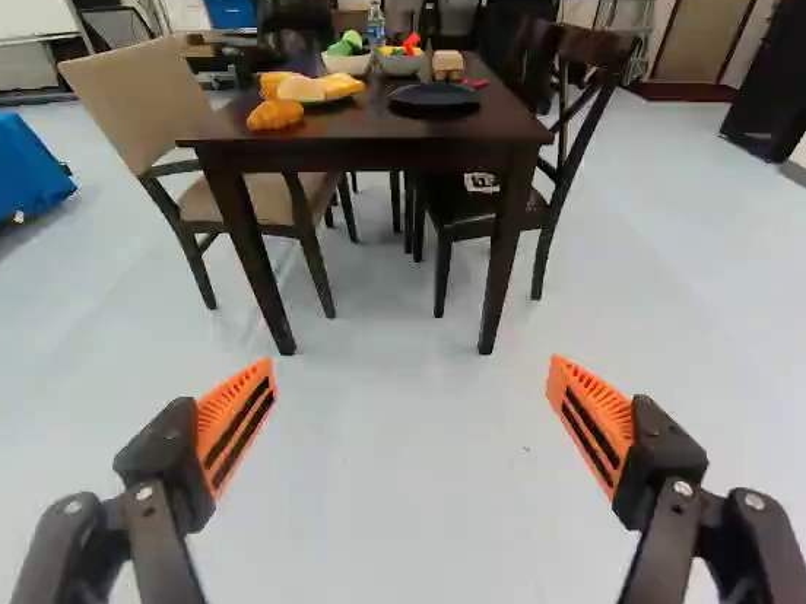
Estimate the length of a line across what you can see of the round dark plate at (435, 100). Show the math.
Physical size ≈ 22.1 cm
Edge pixels: (390, 100), (478, 100)
Apparent size = 478 - 390 = 88 px
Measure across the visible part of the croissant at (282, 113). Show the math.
Physical size ≈ 12.3 cm
Edge pixels: (248, 117), (303, 112)
Apparent size = √((303 - 248)² + (117 - 112)²) = 55 px
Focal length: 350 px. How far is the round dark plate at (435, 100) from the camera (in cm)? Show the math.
Distance from the camera = focal length · physical size / apparent size = 350 · 22.1 / 88 = 87.9 cm
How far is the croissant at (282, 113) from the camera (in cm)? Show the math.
Distance from the camera = focal length · physical size / apparent size = 350 · 12.3 / 55 = 78.3 cm
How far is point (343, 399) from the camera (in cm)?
105.5
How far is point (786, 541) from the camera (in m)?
0.09
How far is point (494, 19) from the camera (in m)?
3.11
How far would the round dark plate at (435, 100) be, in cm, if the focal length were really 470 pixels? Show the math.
Distance from the camera = focal length · physical size / apparent size = 470 · 22.1 / 88 = 118.0 cm
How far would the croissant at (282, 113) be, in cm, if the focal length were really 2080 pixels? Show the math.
Distance from the camera = focal length · physical size / apparent size = 2080 · 12.3 / 55 = 465.2 cm
